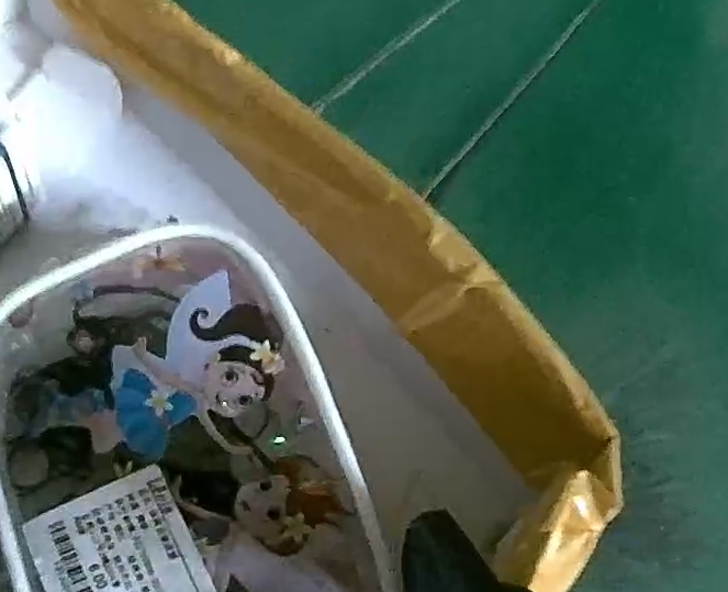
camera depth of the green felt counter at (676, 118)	25.9cm
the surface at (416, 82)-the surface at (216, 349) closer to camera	The surface at (216, 349)
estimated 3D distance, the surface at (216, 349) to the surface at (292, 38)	15.0cm
